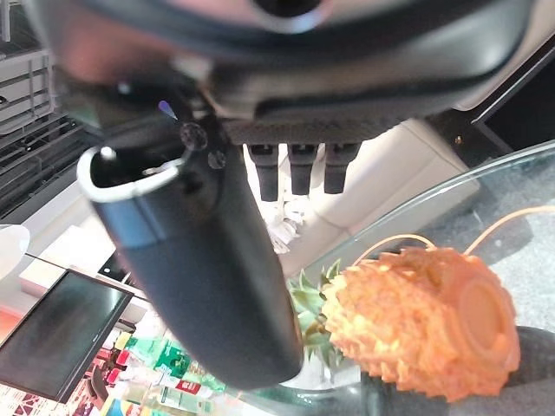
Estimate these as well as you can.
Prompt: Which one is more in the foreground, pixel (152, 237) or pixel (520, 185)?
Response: Pixel (152, 237)

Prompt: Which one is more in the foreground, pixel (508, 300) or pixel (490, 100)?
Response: Pixel (508, 300)

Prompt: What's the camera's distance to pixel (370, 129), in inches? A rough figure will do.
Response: Around 3 inches

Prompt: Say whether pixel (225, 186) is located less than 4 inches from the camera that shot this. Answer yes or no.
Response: Yes

